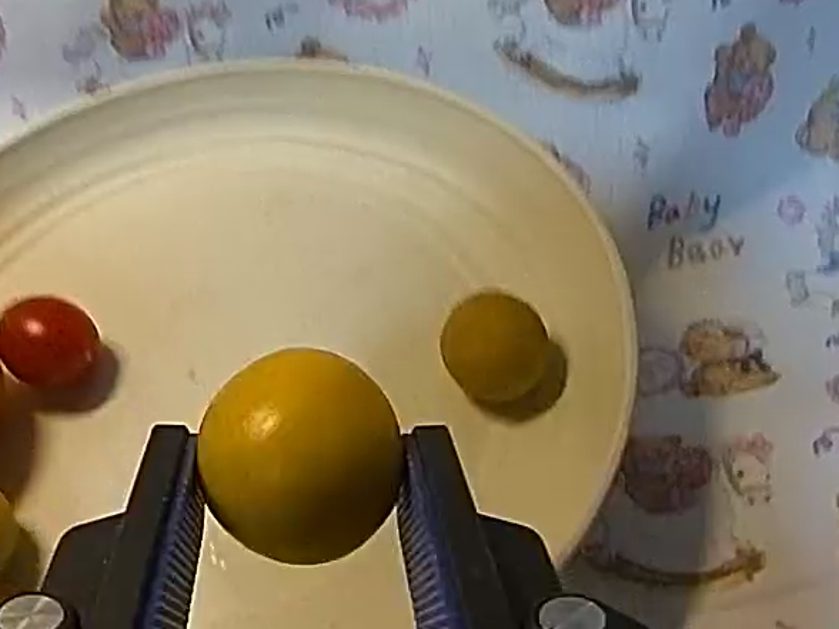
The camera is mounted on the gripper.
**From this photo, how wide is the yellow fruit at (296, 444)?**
2.7 cm.

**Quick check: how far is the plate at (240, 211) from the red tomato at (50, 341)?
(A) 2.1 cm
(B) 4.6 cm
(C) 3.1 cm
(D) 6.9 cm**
(D)

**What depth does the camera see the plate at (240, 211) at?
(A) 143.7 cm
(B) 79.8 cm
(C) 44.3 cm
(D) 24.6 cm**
(D)

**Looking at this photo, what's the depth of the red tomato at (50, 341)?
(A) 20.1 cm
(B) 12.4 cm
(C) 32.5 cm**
(A)

